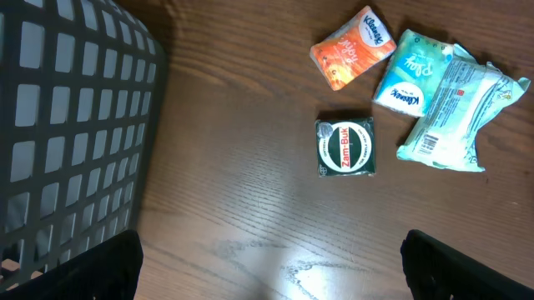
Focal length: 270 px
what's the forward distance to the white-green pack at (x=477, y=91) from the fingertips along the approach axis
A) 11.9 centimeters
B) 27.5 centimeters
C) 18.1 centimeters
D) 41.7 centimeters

C)

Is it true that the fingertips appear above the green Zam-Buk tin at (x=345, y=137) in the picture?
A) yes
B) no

B)

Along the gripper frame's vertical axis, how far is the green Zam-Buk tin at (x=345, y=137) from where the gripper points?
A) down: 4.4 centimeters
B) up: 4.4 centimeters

A)

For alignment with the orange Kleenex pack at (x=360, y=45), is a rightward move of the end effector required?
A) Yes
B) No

A)

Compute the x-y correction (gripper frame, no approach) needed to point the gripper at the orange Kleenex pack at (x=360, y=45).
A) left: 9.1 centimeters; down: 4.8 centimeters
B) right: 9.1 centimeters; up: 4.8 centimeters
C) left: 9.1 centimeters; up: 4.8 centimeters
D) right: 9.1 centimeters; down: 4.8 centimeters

B)

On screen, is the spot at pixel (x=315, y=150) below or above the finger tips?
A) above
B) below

A)

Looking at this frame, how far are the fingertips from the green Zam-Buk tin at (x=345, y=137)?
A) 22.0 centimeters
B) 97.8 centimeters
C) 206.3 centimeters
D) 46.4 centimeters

A)

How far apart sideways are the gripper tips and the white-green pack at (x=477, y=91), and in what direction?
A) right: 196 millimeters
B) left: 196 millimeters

A)

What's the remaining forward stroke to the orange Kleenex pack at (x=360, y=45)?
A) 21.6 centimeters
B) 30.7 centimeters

A)

